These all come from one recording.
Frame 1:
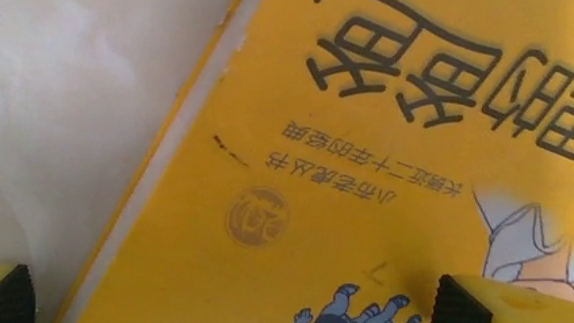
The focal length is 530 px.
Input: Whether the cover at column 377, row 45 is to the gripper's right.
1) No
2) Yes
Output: 2)
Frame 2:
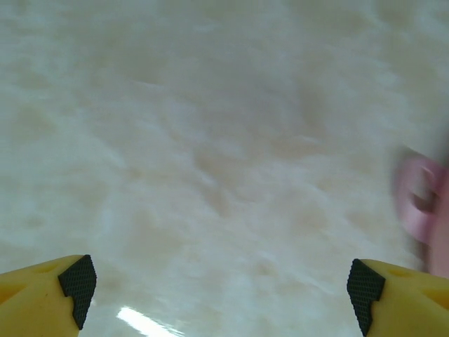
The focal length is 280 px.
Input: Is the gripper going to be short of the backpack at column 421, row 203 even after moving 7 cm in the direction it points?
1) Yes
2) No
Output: 1)
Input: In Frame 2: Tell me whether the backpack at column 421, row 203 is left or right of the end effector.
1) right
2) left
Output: 1)
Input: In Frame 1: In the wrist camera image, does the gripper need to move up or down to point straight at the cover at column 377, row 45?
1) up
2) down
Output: 1)
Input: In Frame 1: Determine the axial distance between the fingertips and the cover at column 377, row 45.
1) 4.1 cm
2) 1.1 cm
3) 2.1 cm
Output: 2)
